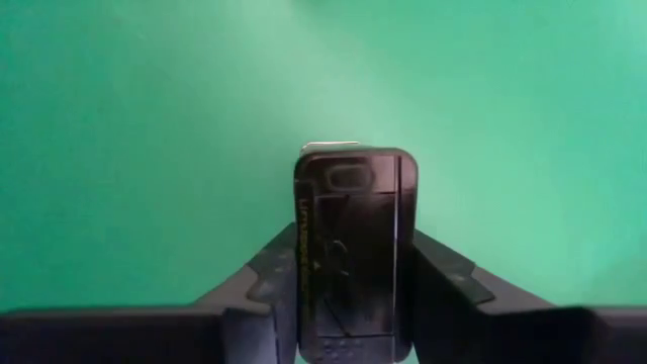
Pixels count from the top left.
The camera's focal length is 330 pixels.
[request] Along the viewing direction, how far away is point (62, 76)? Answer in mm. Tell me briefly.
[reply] 204 mm, roughly.
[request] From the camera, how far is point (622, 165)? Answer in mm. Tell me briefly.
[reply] The camera is 211 mm from point (622, 165).
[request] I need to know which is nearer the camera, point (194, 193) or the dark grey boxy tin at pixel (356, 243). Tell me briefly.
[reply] the dark grey boxy tin at pixel (356, 243)
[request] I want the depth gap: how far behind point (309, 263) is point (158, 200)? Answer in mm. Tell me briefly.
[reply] 120 mm.
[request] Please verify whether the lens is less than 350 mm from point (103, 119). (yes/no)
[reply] Yes
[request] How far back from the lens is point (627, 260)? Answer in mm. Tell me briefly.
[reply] 209 mm, roughly.
